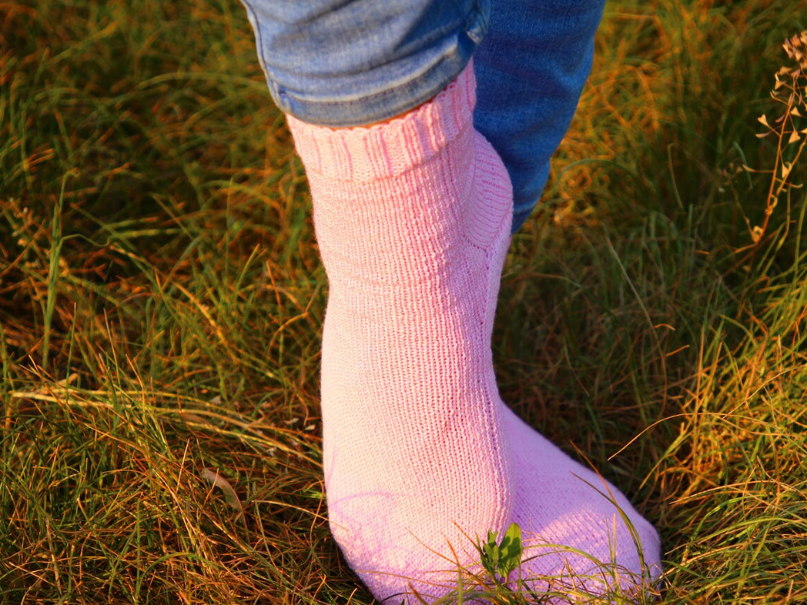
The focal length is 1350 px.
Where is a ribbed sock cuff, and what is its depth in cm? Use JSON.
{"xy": [388, 137], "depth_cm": 70.0}
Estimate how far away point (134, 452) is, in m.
0.91
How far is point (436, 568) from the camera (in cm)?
84.8
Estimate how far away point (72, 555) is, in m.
0.85
